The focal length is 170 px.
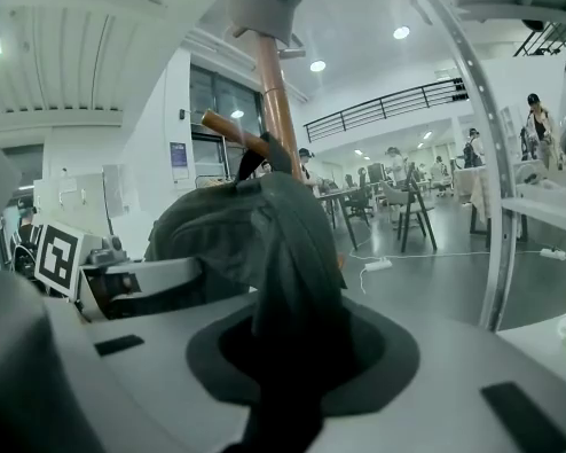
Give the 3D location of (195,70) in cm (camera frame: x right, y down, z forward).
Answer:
(-228.9, -368.3, 302.8)

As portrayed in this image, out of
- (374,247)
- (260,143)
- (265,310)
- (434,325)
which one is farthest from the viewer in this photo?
(374,247)

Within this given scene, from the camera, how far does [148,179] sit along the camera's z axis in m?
2.448

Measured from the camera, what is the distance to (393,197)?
1.549 metres

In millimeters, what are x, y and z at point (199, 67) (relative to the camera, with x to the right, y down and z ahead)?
(-2221, -3842, 3065)

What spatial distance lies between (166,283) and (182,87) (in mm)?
4191

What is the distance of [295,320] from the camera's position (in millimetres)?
89

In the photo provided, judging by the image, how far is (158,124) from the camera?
7.973 ft

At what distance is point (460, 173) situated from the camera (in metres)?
1.155

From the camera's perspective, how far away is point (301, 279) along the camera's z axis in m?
0.086

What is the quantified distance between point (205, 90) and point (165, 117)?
1.630 m

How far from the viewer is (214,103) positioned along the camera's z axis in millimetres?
3566

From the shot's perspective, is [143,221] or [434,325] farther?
[143,221]

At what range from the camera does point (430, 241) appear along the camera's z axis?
1.551 m

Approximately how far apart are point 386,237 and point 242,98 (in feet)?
16.721

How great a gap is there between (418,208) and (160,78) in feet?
15.162

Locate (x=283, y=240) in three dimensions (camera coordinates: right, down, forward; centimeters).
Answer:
(0.0, 0.7, 8.9)

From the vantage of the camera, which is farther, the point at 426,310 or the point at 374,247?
the point at 374,247

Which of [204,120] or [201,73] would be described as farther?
[201,73]

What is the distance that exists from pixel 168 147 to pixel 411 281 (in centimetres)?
384.7

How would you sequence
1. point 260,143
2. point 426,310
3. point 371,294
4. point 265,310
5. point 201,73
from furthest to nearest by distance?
point 201,73
point 371,294
point 426,310
point 260,143
point 265,310

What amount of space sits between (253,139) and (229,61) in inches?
209.27

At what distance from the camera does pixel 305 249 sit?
0.087 metres
